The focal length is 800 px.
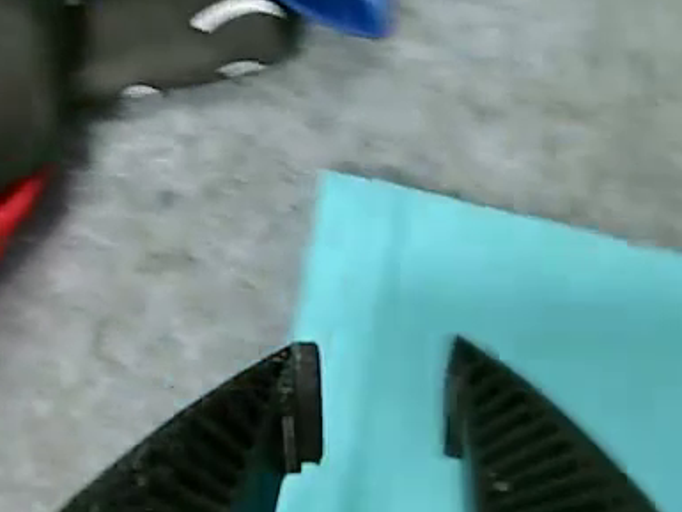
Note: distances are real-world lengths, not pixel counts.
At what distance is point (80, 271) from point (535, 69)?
0.373 ft

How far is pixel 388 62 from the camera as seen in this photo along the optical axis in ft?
0.609

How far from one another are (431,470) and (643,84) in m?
0.103

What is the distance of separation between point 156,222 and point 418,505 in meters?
0.086

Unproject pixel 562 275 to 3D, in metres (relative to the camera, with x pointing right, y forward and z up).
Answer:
(0.051, 0.185, -0.004)

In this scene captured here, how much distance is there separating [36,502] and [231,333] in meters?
0.055

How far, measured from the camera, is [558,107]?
0.188 meters

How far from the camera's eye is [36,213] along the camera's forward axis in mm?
178

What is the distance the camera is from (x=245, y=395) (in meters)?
0.116

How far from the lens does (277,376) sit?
12.2 centimetres

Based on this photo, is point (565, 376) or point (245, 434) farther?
point (565, 376)

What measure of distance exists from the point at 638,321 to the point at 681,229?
2.4cm

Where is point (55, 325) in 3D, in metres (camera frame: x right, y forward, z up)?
(-0.062, 0.177, -0.015)

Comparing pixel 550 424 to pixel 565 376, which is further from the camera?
pixel 565 376

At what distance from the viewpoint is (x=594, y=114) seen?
0.189 metres

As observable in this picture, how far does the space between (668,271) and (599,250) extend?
0.056 feet

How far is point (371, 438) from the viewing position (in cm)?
18.2

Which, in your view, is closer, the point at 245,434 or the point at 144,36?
the point at 245,434

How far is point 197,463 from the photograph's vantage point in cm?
10.1

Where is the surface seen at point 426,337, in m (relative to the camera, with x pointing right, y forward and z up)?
(0.019, 0.182, -0.018)

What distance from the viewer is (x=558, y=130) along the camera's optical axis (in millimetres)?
188
